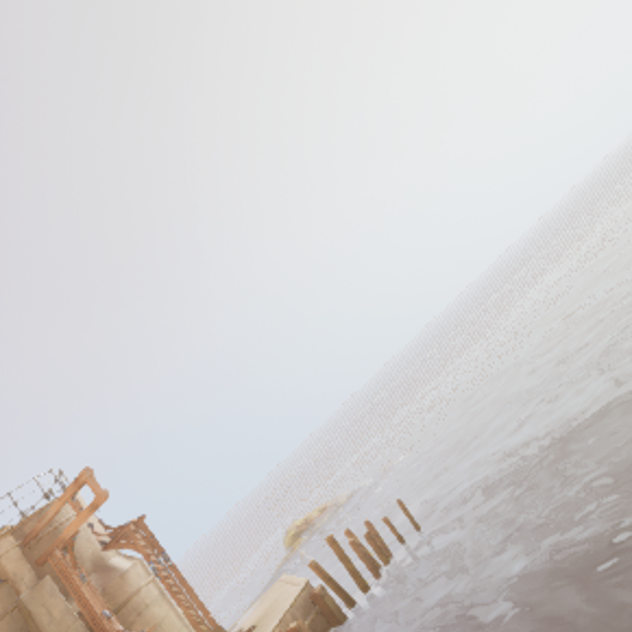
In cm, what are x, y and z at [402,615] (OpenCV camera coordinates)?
(242, 864, 2343)

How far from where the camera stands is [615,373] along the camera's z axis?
26597 millimetres

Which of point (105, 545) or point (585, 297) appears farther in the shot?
point (585, 297)

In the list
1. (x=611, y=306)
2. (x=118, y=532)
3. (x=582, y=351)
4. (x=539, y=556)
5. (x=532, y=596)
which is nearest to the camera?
(x=532, y=596)

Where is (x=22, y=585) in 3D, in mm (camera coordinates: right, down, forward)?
(-8266, 7222, 20552)

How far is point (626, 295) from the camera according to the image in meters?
37.1

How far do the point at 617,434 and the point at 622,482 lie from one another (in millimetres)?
3258

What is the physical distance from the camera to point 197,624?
22908mm

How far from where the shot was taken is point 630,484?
17717mm

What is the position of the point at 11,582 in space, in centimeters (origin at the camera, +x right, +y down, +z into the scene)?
(-855, 715, 2048)

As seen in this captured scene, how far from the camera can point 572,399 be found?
28493 millimetres

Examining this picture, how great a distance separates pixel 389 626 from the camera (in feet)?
77.3

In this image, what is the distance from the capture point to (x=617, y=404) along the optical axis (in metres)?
23.5

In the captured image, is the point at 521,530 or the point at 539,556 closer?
the point at 539,556

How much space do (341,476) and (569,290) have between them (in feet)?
118

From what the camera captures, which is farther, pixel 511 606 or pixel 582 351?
pixel 582 351

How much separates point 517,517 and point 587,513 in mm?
4074

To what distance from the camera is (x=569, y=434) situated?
81.8 feet

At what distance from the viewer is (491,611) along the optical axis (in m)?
18.3

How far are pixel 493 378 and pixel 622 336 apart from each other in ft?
66.7

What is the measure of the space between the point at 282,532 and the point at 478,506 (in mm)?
57684

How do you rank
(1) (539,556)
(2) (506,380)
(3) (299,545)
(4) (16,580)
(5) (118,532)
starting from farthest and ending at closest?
(3) (299,545) > (2) (506,380) > (5) (118,532) > (4) (16,580) > (1) (539,556)

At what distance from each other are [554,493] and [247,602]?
39.0 metres
